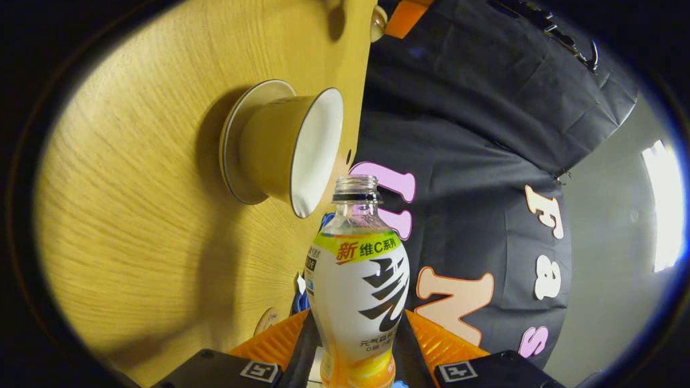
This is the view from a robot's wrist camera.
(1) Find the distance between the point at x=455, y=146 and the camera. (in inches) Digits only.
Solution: 29.4
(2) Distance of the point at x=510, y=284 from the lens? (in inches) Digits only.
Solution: 24.2
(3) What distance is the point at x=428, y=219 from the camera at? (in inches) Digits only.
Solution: 27.6
